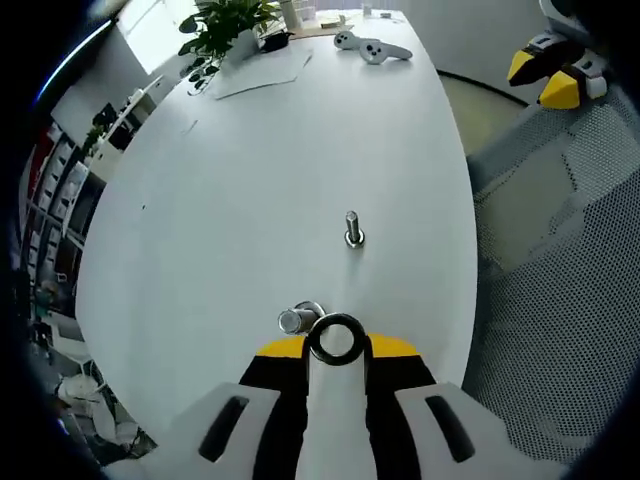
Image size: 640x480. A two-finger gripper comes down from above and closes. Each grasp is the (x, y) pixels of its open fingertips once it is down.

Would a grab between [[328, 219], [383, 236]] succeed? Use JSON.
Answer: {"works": true}

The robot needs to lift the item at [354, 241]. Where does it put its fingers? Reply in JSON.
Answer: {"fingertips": [[336, 229], [369, 224]]}

